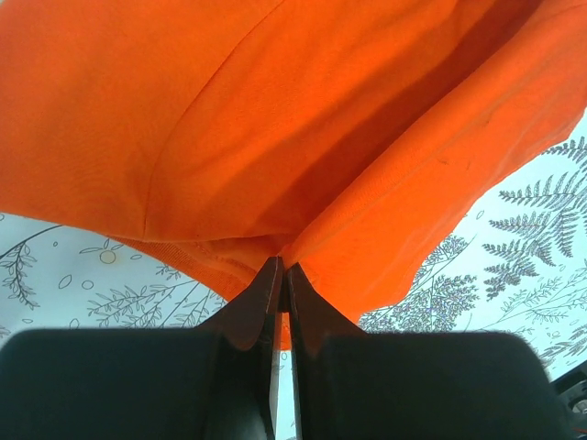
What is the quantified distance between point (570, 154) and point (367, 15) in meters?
0.156

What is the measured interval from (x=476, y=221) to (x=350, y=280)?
9.6 centimetres

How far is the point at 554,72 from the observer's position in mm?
158

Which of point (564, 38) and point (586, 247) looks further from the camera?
point (586, 247)

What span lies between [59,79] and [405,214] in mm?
163

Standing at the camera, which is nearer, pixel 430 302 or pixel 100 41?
pixel 100 41

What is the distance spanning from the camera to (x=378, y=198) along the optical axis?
0.167 meters

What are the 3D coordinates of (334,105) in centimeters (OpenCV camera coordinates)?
(2.2, -5.4, 16.4)

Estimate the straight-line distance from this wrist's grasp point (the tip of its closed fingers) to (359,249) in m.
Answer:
0.050

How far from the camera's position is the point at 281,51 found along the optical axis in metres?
0.149

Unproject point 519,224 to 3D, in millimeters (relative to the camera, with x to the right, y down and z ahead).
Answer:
(150, 1, 229)

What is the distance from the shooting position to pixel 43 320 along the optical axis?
20.5cm

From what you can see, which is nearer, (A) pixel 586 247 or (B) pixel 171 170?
(B) pixel 171 170

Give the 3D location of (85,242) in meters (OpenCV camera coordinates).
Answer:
(-0.104, 0.010, 0.186)

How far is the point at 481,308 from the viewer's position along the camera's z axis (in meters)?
0.263

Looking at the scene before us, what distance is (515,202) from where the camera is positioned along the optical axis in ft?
0.722

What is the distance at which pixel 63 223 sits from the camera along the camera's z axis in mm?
159

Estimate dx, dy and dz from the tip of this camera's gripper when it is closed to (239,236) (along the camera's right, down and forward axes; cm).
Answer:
(-2.2, -1.1, 3.6)

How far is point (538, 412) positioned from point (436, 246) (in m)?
0.200

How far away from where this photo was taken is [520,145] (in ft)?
0.597

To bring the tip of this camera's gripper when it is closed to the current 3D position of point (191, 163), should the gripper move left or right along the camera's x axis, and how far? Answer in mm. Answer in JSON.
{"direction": "left", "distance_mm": 42}

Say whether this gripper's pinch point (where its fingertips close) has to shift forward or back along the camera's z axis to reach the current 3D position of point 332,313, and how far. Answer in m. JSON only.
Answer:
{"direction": "back", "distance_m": 0.061}

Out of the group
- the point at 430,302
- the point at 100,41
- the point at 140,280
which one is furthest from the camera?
the point at 430,302

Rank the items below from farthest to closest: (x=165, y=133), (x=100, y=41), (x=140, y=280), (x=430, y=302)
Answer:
(x=430, y=302)
(x=140, y=280)
(x=165, y=133)
(x=100, y=41)

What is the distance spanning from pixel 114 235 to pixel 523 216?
23.8 cm

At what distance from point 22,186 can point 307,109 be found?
4.98 inches

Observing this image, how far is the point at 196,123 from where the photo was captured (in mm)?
156
